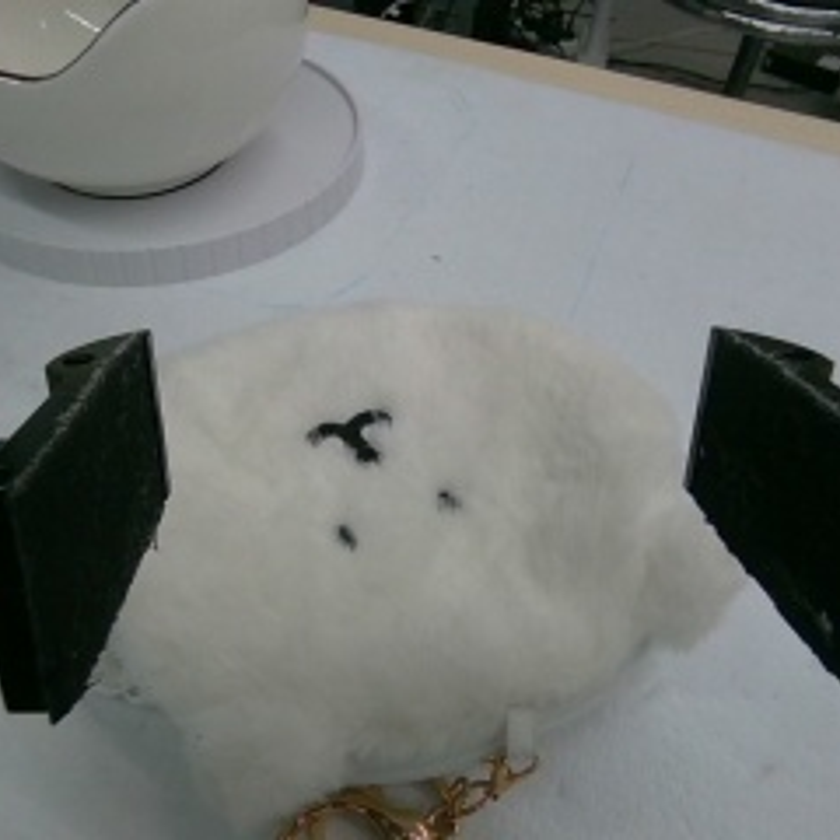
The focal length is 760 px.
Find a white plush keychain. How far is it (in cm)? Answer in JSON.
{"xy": [414, 614], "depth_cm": 17.3}
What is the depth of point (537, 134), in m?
0.333
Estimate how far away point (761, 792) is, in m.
0.157
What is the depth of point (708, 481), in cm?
10.7
